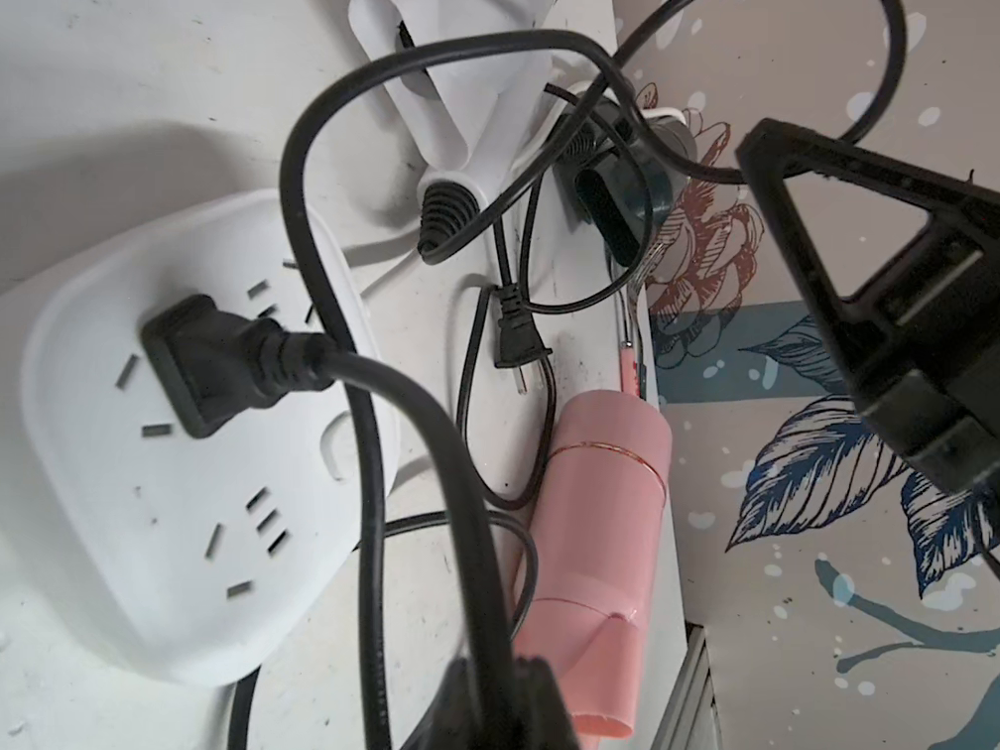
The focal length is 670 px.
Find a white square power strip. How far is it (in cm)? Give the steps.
Pixel: (183, 542)
Edge pixels: (94, 247), (240, 676)
Span in the image = √((240 - 94)² + (676 - 247)²) = 453 px
True span ≈ 9.6 cm
Distance = focal length · true span / span in the image = 670 · 9.6 / 453 = 14.2 cm
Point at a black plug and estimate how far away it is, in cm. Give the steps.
Pixel: (520, 343)
Edge pixels: (521, 289), (521, 366)
Span in the image = 366 - 289 = 77 px
True span ≈ 3.7 cm
Distance = focal length · true span / span in the image = 670 · 3.7 / 77 = 32.2 cm
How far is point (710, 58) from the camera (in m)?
0.64
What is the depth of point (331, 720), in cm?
21.9
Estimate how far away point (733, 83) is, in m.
0.63
